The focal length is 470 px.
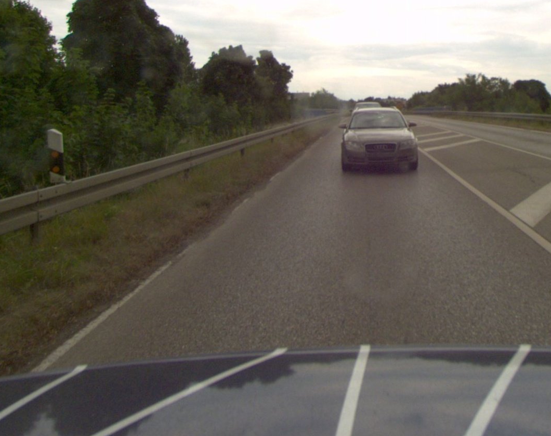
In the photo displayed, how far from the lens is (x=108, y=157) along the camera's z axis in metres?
9.72

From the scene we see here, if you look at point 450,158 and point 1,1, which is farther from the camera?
point 1,1

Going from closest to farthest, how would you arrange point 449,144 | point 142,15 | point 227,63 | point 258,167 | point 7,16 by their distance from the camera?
point 258,167
point 449,144
point 142,15
point 7,16
point 227,63

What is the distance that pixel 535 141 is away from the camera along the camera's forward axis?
16087 mm

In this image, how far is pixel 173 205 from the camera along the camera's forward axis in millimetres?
7624

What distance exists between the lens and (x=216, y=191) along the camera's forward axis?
8.65 metres

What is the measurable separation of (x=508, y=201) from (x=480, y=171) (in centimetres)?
322

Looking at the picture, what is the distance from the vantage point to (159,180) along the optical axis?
785cm

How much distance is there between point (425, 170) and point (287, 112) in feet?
126

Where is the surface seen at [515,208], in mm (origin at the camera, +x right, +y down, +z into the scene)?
(3633, -86, 6795)

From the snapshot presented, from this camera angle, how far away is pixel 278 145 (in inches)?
649

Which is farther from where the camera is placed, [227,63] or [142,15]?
[227,63]

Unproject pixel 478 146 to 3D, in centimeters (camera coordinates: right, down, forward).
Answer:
(708, -233, 1548)

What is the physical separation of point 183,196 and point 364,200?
3.00 meters

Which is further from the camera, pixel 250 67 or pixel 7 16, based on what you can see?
pixel 250 67

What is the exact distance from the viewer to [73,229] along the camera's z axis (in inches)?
240

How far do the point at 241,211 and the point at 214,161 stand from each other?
263cm

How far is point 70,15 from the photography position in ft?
63.2

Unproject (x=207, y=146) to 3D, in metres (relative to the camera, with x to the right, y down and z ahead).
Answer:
(-2.03, -2.26, 15.25)

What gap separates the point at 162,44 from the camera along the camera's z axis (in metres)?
19.1

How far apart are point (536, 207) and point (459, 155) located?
7.01 meters

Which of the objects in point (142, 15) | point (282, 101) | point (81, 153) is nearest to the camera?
point (81, 153)

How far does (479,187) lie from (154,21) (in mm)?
16197
